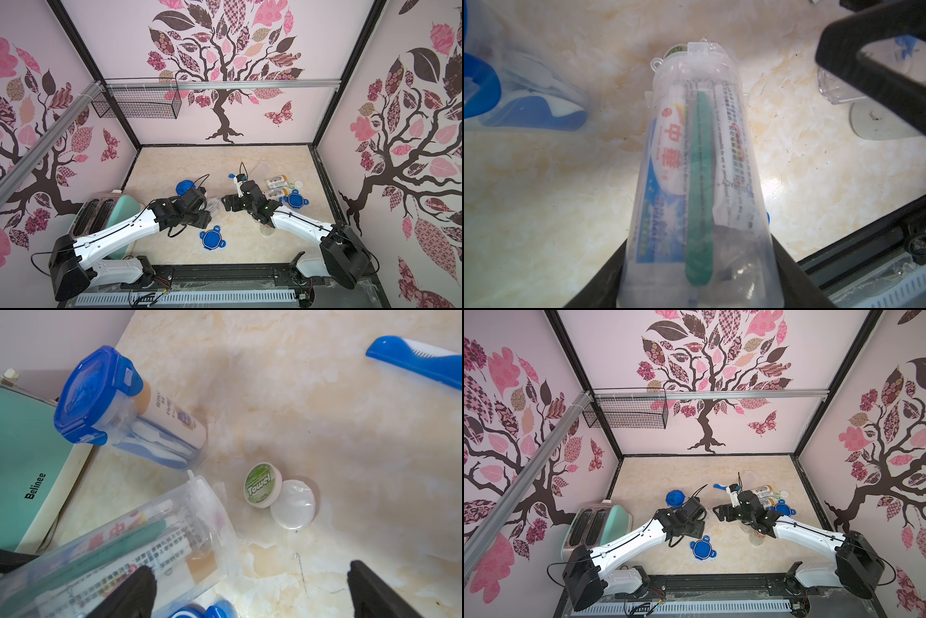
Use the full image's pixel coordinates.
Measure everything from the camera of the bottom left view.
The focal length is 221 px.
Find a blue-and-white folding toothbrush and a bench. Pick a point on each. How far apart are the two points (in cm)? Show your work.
Blue-and-white folding toothbrush: at (425, 364), depth ~ 20.9 cm
Bench: at (370, 465), depth ~ 20.8 cm
Difference in the image plane ~ 10.4 cm
Depth difference = 20.9 - 20.8 = 0.1 cm
Distance = sqrt(difference in the image plane**2 + depth difference**2) = sqrt(10.4**2 + 0.1**2) = 10.4 cm
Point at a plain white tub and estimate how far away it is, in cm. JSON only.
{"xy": [293, 503], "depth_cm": 22.1}
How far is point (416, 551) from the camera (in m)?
0.17
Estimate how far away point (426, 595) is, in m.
0.16
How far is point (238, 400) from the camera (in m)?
0.31
